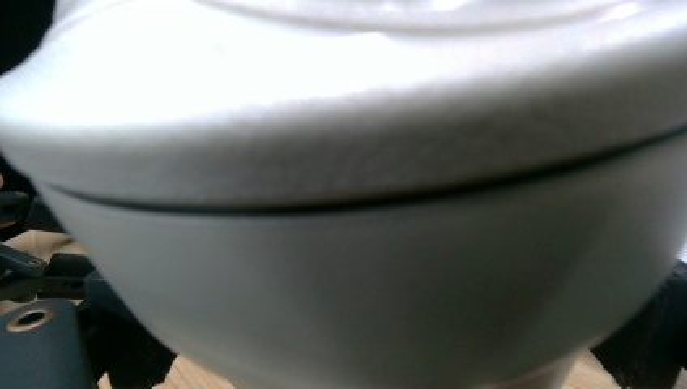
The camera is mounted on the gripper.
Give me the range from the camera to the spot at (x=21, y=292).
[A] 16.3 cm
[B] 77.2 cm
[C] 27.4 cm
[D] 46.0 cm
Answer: [A]
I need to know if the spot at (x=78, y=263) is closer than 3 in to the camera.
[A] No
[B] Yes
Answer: [A]
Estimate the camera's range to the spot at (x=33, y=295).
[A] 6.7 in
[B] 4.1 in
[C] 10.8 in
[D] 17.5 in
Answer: [A]
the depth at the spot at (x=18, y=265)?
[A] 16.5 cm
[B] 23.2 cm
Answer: [A]
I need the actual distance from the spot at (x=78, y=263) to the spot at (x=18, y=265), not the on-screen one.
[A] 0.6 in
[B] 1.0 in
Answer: [B]
